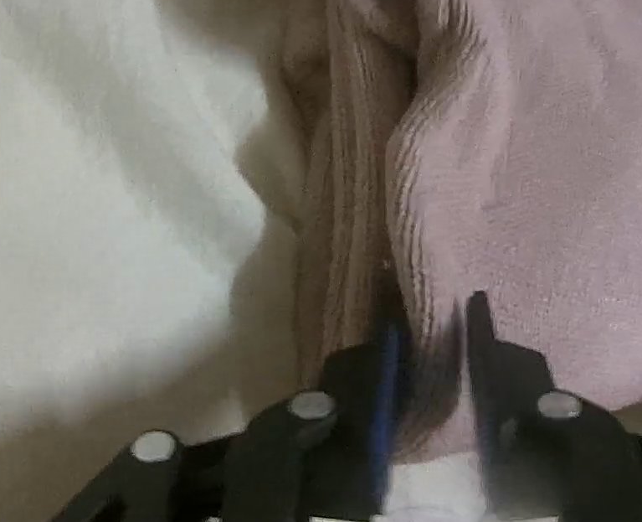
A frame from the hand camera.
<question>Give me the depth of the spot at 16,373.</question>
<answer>0.094 meters</answer>
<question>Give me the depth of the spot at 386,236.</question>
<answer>0.113 meters</answer>
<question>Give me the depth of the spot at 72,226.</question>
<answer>0.105 meters</answer>
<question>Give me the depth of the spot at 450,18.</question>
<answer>0.111 meters</answer>
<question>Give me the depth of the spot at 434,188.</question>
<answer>0.109 meters</answer>
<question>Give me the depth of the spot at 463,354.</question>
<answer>0.111 meters</answer>
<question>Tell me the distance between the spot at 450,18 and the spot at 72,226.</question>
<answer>0.101 meters</answer>
